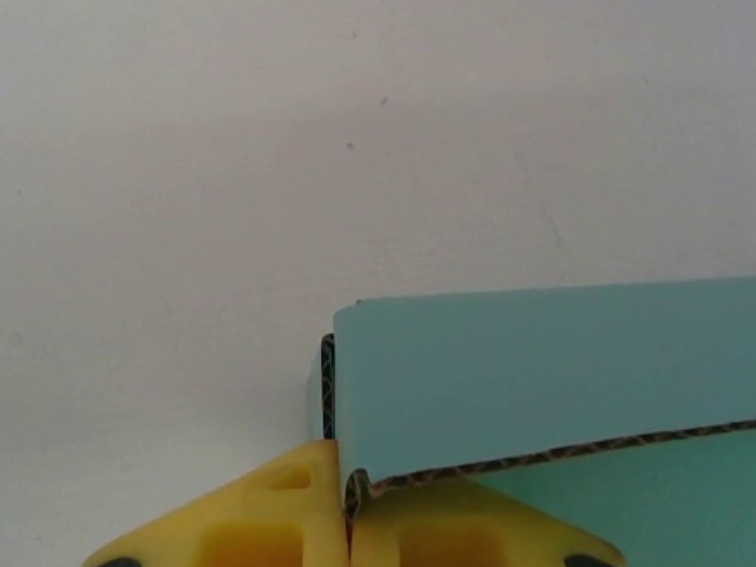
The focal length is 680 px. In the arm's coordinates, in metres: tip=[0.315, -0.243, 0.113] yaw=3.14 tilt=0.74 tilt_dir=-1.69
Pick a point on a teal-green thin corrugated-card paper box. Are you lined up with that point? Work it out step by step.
Teal-green thin corrugated-card paper box: pixel (710, 425)
Where the gripper would land, going straight down: (324, 453)
Gap right in the image ≈ 0.039 m
Gap up in the image ≈ 0.007 m
Image right, in the arm's axes = (cos(yaw), sin(yaw)) = (cos(3.14), sin(3.14)) = (-1.000, 0.002)
Image up, in the arm's axes = (-sin(yaw), cos(yaw)) = (-0.002, -1.000)
Move = gap right × image right + gap up × image up = 0.039 × (-1.000, 0.002) + 0.007 × (-0.002, -1.000) = (-0.039, -0.007) m
Goal = tip + move = (0.315, -0.243) + (-0.039, -0.007) = (0.276, -0.250) m
Length of the move = √((-0.039)² + (-0.007)²) = 0.040 m
Lined up (within 0.02 m)? 0.040 ≥ 0.02, so no
